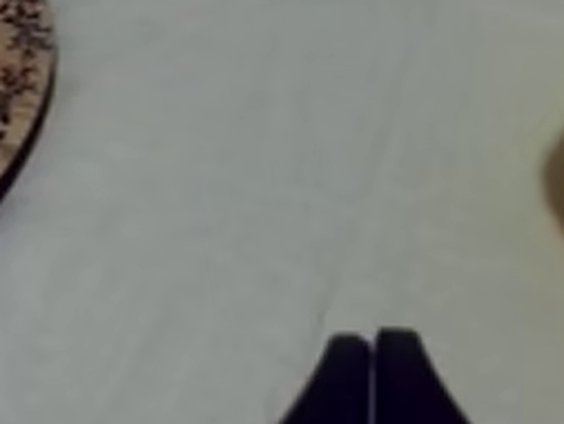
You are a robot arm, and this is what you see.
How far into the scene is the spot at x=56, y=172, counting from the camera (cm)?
Roughly 35 centimeters from the viewpoint.
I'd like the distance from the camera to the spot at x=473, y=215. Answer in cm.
Close to 36 centimeters.
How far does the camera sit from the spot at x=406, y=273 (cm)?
Maybe 34 centimeters.
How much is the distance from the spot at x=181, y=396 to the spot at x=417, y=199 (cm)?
Looks like 13 centimeters.
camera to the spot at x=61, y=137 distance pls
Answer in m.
Roughly 0.36 meters.
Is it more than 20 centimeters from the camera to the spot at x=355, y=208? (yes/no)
yes
